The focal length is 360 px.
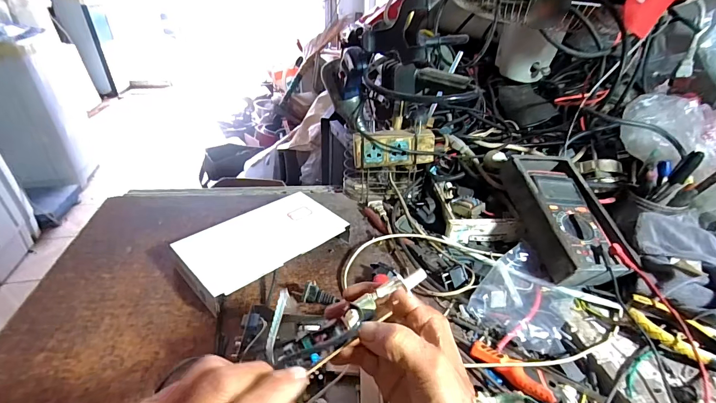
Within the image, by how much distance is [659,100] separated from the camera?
23.96 inches

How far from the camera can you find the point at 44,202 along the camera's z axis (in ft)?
6.026

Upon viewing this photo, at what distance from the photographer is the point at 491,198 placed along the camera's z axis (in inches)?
25.69

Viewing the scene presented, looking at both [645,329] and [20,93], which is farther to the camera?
[20,93]

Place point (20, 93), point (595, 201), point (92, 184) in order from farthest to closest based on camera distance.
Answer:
point (92, 184)
point (20, 93)
point (595, 201)

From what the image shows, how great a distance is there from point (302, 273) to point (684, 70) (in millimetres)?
818

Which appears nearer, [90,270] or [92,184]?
[90,270]

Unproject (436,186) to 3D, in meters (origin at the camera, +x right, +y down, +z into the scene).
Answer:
(0.147, -0.028, 0.672)

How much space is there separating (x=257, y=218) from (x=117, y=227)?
221 mm

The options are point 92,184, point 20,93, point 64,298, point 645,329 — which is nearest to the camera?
point 645,329

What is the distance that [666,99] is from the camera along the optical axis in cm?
60.6

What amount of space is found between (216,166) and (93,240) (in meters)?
1.772

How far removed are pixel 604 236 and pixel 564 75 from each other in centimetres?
53.5

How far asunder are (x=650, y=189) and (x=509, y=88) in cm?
38.9

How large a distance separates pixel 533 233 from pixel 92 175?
2659 millimetres

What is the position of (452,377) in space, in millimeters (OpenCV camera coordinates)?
(66, 123, 253)

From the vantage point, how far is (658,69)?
0.785 metres

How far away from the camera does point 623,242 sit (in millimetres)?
496

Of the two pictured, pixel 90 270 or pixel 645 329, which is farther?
pixel 90 270

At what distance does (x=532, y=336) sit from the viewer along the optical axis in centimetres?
42.7

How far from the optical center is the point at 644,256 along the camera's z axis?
477mm

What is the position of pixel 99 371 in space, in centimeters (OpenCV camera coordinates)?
(-26.9, 17.7, 37.6)

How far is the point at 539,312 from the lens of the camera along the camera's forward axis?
18.03 inches
